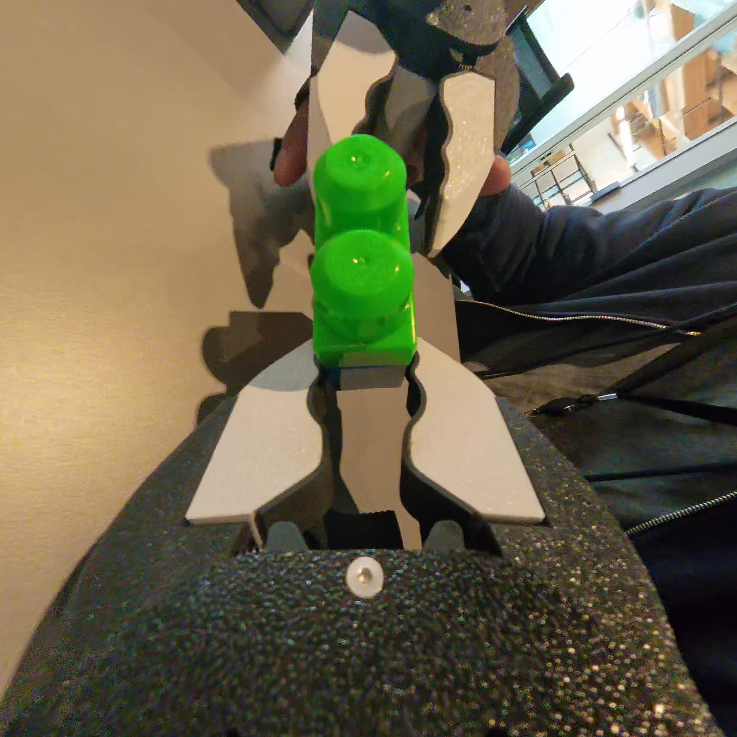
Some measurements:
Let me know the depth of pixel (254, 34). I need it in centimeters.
24.4 centimeters.
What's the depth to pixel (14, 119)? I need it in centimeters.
10.9 centimeters.
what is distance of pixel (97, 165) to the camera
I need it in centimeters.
12.4 centimeters.
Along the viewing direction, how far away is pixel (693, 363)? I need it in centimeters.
25.2 centimeters.
